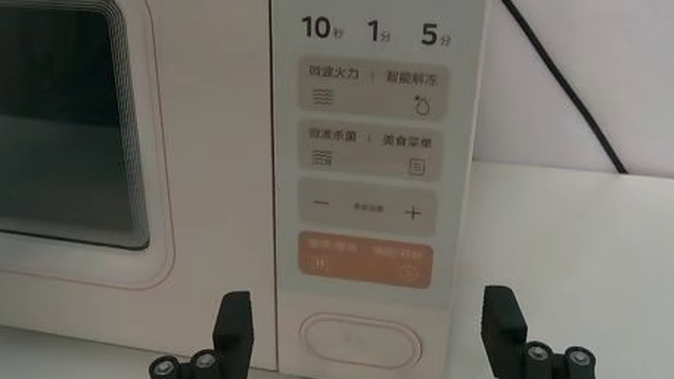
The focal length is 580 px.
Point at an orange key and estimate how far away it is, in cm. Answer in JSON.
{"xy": [369, 263], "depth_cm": 24.9}
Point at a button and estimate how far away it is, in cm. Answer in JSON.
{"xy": [360, 342], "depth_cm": 26.7}
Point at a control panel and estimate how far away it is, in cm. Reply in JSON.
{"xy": [375, 111], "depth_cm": 22.3}
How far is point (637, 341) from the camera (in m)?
0.331
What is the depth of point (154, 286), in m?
0.280
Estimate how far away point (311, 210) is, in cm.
24.4
